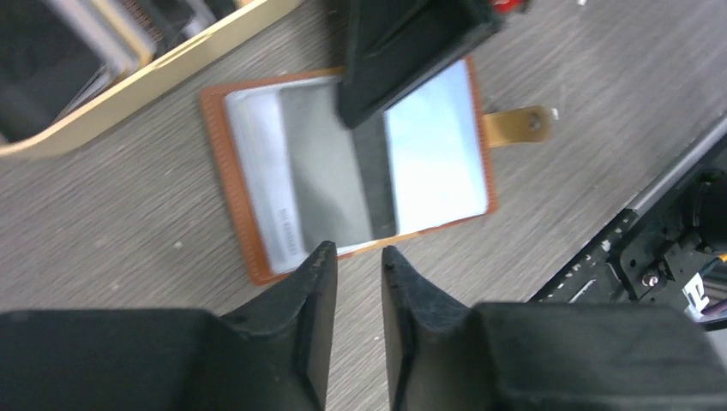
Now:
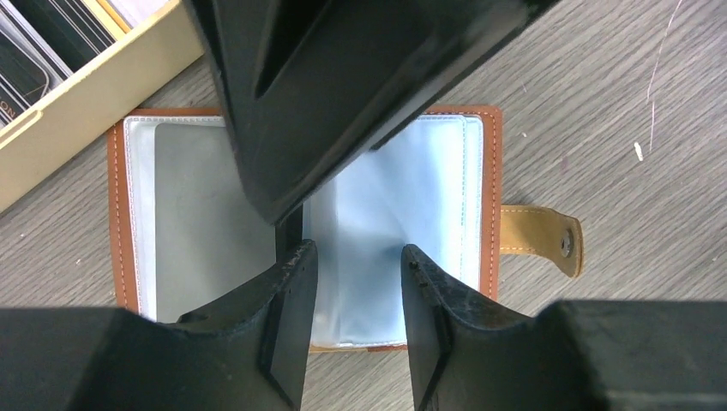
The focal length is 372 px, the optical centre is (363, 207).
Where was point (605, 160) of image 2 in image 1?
hidden
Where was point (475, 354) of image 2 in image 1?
on the gripper
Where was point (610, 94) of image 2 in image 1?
[540, 75]
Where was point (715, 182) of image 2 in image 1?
[595, 137]
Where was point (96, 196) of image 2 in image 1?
[186, 118]
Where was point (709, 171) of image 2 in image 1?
[592, 130]
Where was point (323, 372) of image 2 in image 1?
[358, 265]
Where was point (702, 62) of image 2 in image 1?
[587, 61]
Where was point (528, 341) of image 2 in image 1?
on the gripper
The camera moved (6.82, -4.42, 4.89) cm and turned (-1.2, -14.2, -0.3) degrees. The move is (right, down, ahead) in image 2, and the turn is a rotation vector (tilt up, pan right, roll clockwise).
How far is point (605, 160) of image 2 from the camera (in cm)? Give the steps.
In image 1: hidden, so can't triangulate
Depth: about 16.4 cm
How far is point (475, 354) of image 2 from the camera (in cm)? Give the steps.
In image 1: it moves with the camera, so can't triangulate
Depth: about 5.3 cm
